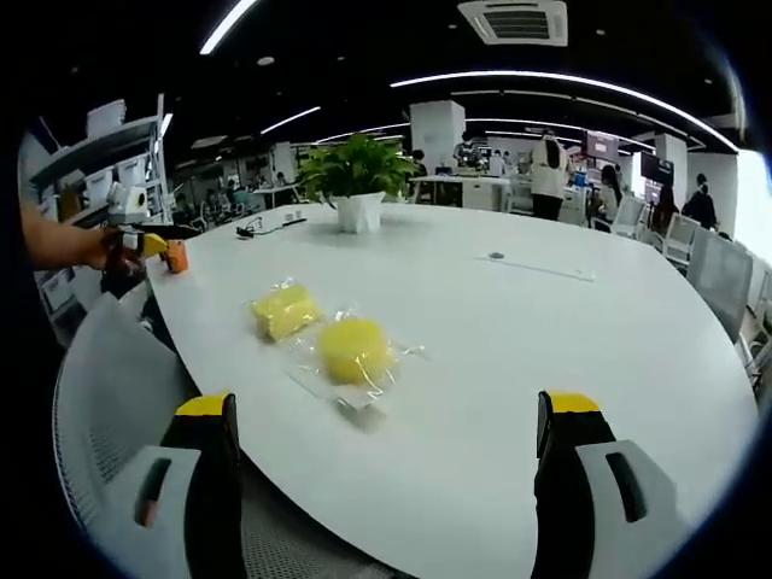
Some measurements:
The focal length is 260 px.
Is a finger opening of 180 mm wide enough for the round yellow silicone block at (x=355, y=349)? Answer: yes
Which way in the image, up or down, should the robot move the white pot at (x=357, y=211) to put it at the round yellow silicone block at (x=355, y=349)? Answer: down
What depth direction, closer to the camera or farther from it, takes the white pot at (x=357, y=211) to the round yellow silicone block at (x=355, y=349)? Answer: closer
